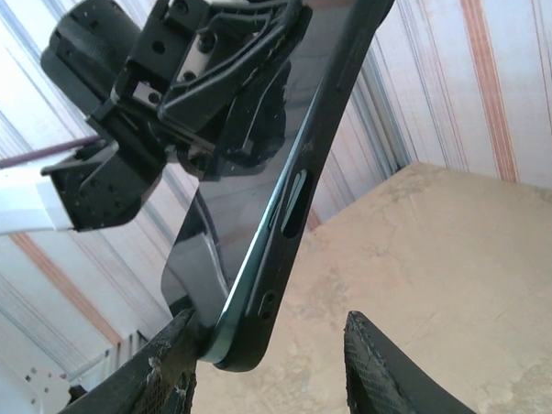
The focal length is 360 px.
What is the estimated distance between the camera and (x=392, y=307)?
524 mm

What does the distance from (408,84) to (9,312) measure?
91.9cm

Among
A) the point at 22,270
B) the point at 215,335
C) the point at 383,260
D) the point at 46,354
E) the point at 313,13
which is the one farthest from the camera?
the point at 46,354

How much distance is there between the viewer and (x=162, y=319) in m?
0.819

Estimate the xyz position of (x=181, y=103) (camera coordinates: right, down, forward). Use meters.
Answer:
(-0.045, -0.049, 0.169)

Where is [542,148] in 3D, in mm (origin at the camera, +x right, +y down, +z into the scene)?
(403, -88, 548)

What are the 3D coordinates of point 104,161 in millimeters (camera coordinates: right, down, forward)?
(-125, -33, 261)

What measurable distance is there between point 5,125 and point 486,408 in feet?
2.650

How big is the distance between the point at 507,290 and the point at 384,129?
490 mm

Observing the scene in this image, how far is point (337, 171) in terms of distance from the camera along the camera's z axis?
867 mm

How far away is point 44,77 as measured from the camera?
2.035ft

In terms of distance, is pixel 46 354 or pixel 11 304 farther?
pixel 46 354

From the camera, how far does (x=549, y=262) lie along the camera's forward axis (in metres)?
0.468

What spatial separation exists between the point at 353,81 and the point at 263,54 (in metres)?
0.058

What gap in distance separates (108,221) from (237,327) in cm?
23.5

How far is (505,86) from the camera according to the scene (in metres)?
0.542

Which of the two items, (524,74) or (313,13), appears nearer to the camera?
(313,13)

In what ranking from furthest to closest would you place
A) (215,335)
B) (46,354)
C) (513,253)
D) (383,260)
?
(46,354) > (383,260) > (513,253) > (215,335)

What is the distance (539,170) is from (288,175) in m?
0.633

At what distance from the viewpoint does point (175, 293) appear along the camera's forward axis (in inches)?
5.28

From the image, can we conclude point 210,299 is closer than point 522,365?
Yes

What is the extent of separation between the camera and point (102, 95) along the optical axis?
233mm

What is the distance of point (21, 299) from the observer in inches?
27.84
